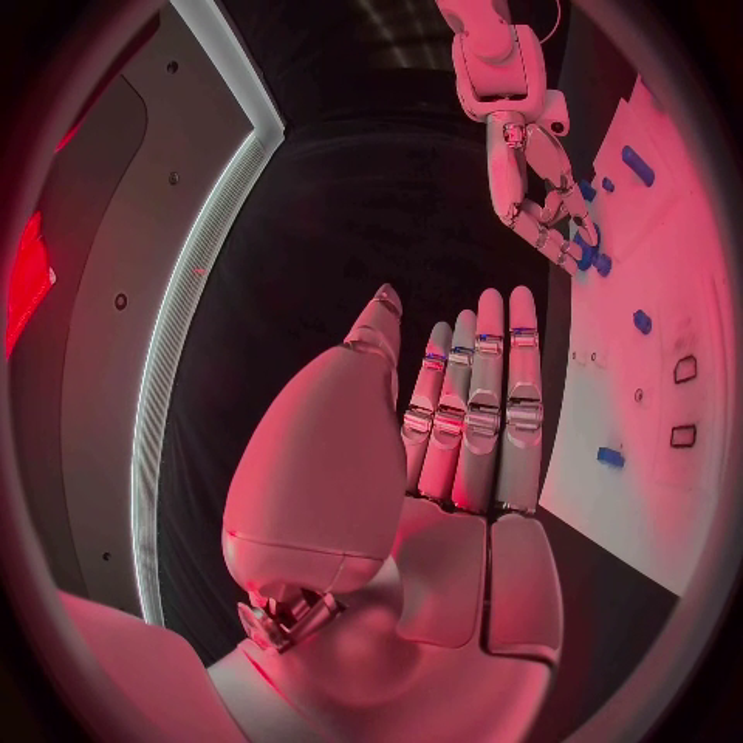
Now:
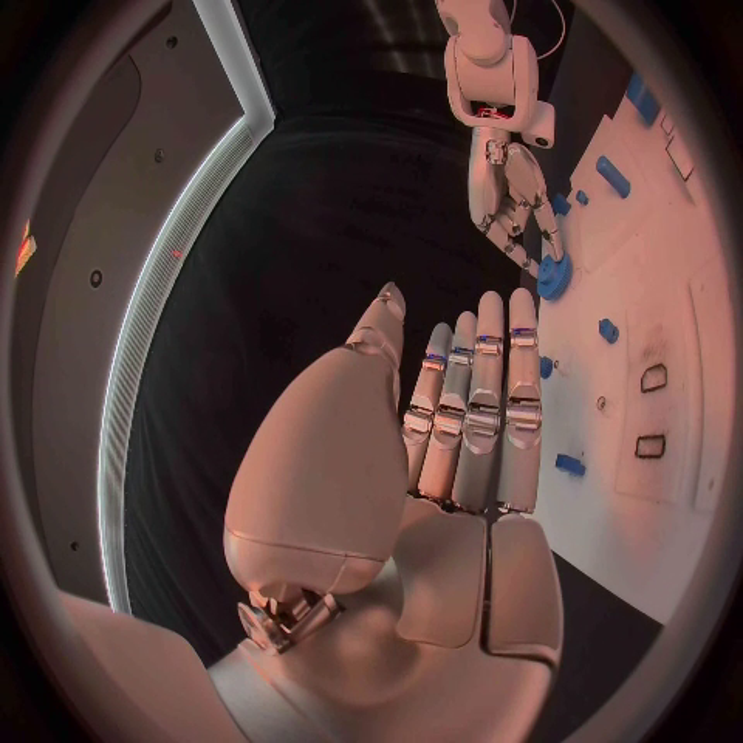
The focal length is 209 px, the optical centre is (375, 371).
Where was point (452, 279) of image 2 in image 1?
[478, 272]
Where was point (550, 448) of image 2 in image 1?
[589, 441]
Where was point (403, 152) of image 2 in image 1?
[416, 147]
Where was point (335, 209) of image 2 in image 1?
[354, 212]
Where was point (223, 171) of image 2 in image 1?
[238, 185]
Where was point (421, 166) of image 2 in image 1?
[437, 159]
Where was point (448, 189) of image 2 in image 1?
[466, 180]
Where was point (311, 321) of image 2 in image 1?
[339, 325]
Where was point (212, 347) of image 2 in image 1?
[241, 358]
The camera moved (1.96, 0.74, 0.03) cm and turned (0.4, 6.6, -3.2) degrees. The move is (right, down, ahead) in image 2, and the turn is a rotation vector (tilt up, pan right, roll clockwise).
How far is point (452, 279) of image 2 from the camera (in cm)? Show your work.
Match in image 1: (478, 272)
Lens distortion: too large to triangulate
Depth by eye ≈ 60.5 cm
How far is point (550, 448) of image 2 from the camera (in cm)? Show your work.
Match in image 1: (589, 441)
Lens distortion: too large to triangulate
Depth by eye ≈ 17.2 cm
